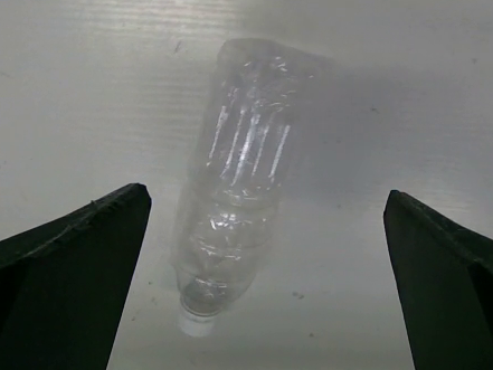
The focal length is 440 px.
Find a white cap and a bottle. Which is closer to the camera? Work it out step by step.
White cap: at (195, 325), depth: about 35.3 cm
Bottle: at (264, 79), depth: about 29.8 cm
Comparison: 29.8 < 35.3
Closer: bottle
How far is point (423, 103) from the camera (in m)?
0.309
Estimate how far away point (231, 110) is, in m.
0.304
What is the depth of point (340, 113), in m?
0.308
